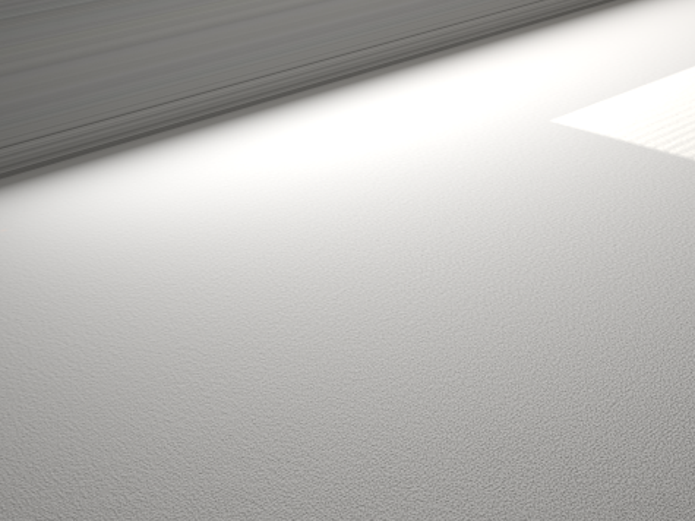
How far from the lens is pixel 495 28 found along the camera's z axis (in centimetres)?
554

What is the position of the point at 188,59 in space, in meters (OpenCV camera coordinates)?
(-0.55, -0.69, 4.40)

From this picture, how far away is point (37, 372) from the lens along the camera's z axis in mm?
2588

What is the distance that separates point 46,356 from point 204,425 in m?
0.51

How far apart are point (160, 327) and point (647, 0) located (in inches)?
158

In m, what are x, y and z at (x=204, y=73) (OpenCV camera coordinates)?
(-0.50, -0.65, 4.46)

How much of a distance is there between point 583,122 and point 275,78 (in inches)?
47.7

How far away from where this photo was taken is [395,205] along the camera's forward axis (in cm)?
342

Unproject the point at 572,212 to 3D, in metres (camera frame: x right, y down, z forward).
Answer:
(0.56, -0.12, 3.25)

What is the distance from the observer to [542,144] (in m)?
3.86

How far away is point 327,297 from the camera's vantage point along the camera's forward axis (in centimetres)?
284

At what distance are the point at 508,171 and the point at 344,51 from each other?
1488mm

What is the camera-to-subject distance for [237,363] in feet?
8.38

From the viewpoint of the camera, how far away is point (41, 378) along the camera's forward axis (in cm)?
256

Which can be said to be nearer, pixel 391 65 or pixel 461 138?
pixel 461 138

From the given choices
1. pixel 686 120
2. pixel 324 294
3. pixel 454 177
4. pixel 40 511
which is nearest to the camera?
pixel 40 511

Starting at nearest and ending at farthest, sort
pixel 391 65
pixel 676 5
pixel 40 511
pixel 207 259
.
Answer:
pixel 40 511
pixel 207 259
pixel 391 65
pixel 676 5

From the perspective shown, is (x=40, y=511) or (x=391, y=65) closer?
(x=40, y=511)

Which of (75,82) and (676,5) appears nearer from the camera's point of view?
(75,82)

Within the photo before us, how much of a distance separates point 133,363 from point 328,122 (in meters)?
1.89

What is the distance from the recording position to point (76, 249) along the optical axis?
328 cm

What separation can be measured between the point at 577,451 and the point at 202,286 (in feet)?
3.69

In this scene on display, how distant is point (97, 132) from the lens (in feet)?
13.8
